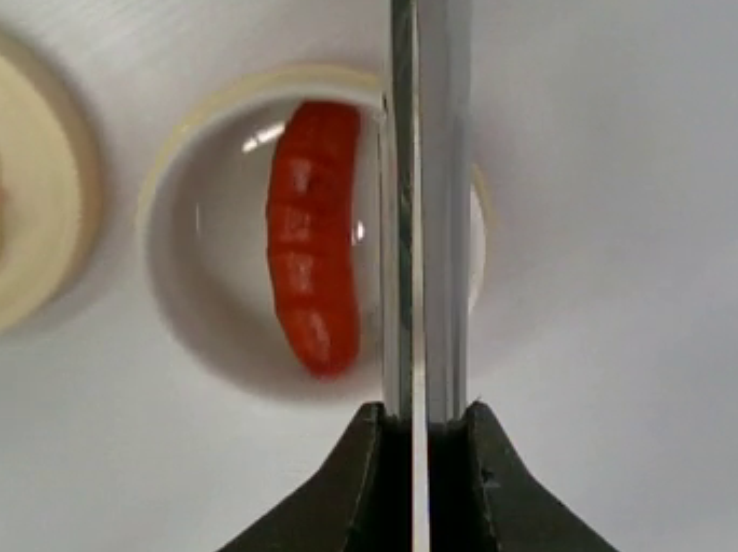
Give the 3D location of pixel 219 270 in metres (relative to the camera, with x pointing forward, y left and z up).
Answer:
(0.307, 0.053, 0.002)

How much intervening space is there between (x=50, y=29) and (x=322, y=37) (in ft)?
0.300

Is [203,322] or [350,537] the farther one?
[203,322]

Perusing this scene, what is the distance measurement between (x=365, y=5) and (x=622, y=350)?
0.168 metres

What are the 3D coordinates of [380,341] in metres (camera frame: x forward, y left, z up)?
(0.302, -0.005, -0.024)

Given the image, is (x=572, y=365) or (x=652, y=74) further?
(x=572, y=365)

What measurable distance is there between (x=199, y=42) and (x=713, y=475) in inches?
10.88

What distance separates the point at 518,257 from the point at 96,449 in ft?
0.613

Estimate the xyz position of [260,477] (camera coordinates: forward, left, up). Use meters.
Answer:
(0.356, 0.045, -0.084)

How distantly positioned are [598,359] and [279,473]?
0.462 ft

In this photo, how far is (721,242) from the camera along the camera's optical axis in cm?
32.6

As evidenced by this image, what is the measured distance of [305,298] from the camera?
0.918ft

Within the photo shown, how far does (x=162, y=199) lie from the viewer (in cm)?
26.6

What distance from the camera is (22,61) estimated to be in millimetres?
292

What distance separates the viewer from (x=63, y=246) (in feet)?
1.004

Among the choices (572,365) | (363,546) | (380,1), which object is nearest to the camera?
(363,546)

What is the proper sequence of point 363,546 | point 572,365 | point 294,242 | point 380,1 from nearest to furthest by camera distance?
point 363,546 < point 294,242 < point 380,1 < point 572,365

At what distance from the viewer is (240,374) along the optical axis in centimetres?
28.7

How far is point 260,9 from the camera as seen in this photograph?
298 millimetres

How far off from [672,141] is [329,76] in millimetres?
138

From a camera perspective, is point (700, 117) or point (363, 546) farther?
point (700, 117)

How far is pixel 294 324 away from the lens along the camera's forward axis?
0.284 meters

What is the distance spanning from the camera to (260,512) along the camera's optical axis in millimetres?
361
